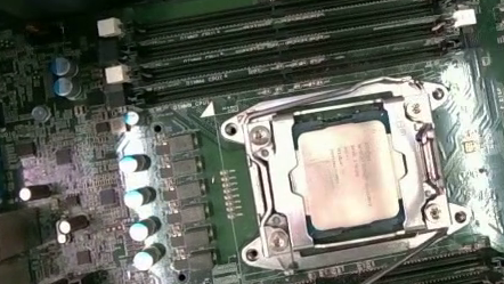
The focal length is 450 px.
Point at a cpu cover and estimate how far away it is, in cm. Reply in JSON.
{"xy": [349, 99], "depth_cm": 20.0}
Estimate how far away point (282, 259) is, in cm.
19.7
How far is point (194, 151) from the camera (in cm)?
19.9
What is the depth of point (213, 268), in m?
0.197
